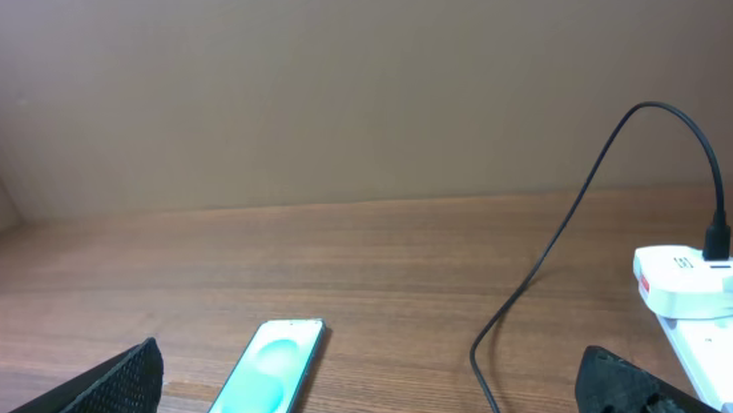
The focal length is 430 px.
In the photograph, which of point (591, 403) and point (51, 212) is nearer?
point (591, 403)

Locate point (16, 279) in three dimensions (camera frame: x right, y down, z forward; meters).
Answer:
(-0.534, 0.111, 0.655)

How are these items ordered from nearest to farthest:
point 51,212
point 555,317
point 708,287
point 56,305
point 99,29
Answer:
point 708,287 → point 555,317 → point 56,305 → point 99,29 → point 51,212

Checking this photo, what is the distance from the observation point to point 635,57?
1.627 feet

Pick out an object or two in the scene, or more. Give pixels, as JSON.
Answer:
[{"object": "cable", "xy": [524, 284]}]

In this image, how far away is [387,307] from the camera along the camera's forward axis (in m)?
0.42

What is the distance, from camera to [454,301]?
41.1cm

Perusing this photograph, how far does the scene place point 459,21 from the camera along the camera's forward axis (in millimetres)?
530

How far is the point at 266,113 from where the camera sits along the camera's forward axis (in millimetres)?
661

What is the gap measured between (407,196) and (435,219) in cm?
9.5

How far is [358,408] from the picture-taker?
31.8 centimetres

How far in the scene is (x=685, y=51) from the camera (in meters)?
0.48

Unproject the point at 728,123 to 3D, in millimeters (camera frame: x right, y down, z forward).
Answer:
(426, -98, 500)

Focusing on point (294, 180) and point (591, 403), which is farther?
point (294, 180)

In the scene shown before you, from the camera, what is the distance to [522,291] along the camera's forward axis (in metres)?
0.41

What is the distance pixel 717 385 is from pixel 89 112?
0.90 metres

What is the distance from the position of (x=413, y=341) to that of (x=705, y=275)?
0.22m

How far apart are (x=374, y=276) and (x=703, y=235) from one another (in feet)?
1.11
